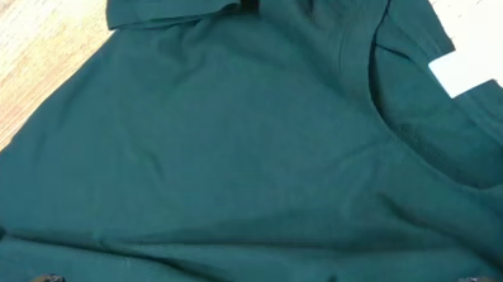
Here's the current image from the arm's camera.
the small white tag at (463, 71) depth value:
0.28 metres.
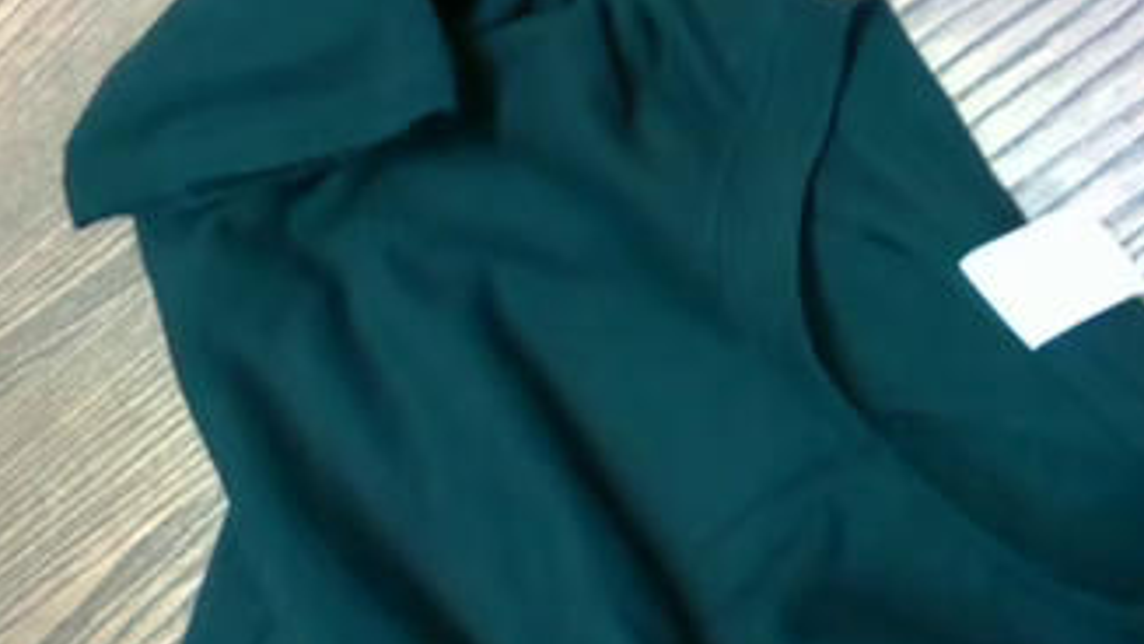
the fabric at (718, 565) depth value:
0.31 metres.
